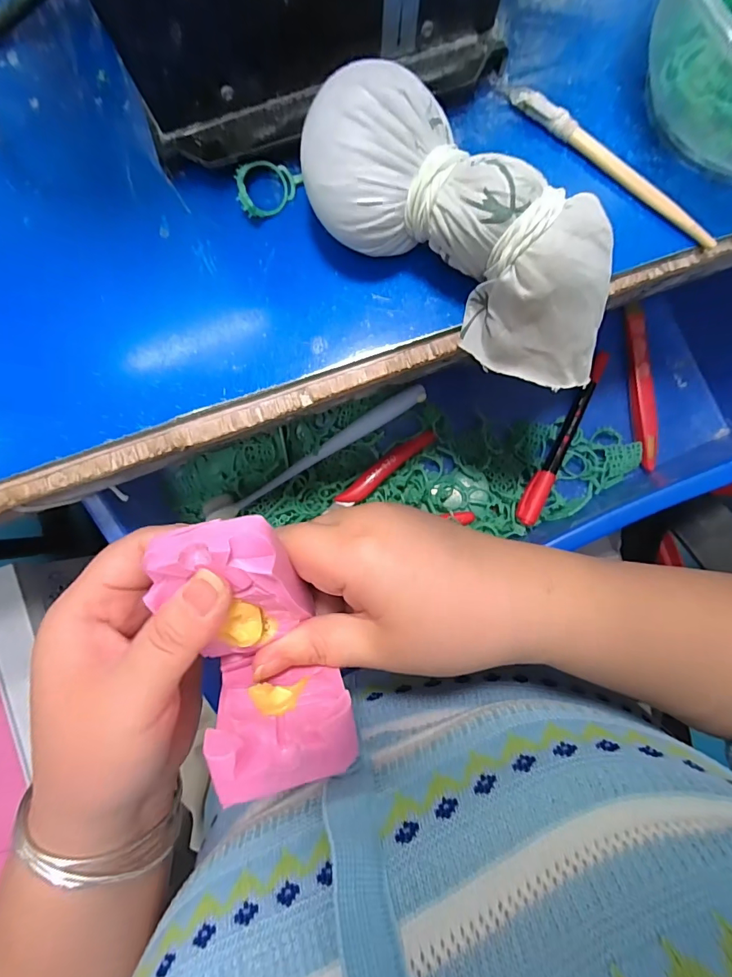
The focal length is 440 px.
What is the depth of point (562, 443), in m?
0.324
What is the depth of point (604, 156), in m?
0.194
